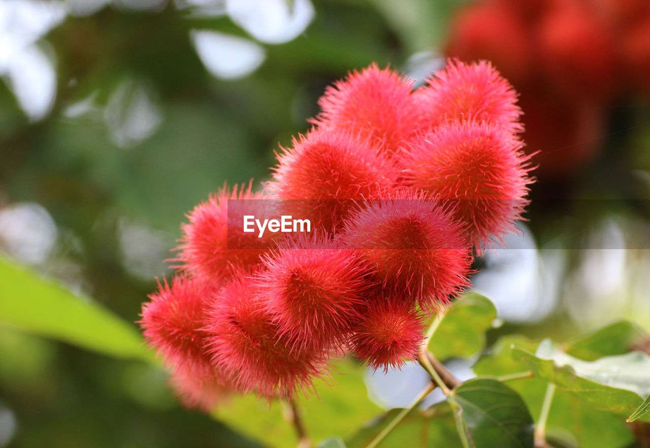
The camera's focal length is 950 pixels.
Input: How long would the cluster of red seed pod at (357, 243) be if I held it up to a ruler?
Output: 0.135 m
Input: I'd like to know the width of the red hairy fruit at (474, 176).
Output: 0.038 m
Input: If I drew a straight line from the cluster of red seed pod at (357, 243) to the red hairy fruit at (474, 176), how long would it be?
Output: 0.043 m
Input: Where along the depth axis is the green leaf at (607, 341), counting from the camera?
Output: 0.432 m
